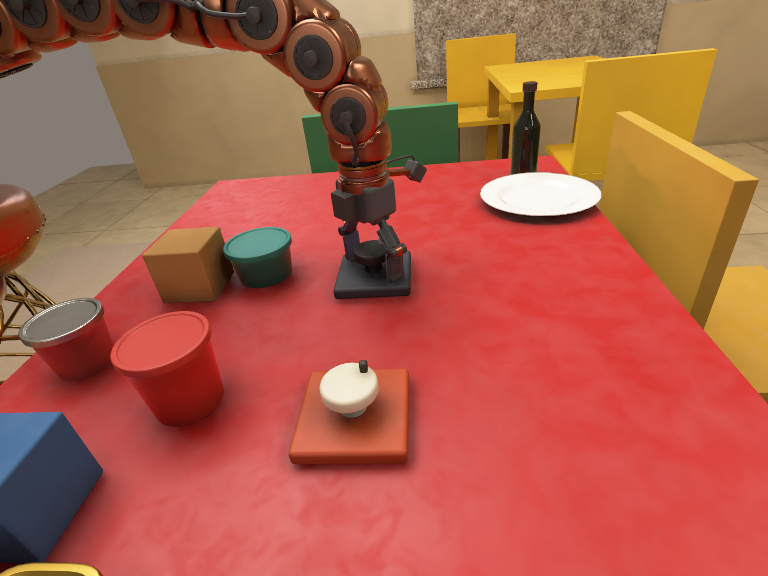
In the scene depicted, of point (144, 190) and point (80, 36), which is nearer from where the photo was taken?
point (80, 36)

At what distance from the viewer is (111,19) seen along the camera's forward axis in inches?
19.40

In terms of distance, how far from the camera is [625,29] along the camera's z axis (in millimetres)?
2815

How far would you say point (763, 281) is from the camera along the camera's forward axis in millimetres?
1054

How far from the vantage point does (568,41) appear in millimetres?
2868

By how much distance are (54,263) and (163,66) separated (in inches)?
61.25

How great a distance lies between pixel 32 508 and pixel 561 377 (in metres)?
0.488

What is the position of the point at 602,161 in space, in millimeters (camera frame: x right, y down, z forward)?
(841, -487, 1711)

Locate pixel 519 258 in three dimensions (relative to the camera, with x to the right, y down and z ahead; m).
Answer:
(0.209, -0.046, 0.687)

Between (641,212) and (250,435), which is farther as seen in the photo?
(641,212)

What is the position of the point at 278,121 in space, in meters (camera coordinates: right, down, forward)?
(-0.775, -1.223, 3.268)

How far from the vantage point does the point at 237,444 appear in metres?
0.440

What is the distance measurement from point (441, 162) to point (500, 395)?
91.4cm

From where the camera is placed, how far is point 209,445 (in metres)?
0.443

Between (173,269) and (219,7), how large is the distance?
13.56 inches

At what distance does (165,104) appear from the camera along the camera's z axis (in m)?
3.249

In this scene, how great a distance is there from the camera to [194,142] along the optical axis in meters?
3.390

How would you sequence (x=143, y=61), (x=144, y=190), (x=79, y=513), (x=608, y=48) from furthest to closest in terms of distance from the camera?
(x=144, y=190) → (x=143, y=61) → (x=608, y=48) → (x=79, y=513)

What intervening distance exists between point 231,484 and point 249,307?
29.0cm

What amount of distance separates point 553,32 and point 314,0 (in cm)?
295.8

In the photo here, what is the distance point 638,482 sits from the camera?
36.8cm

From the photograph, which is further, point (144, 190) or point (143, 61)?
point (144, 190)

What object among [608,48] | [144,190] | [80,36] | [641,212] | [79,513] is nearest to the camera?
[79,513]
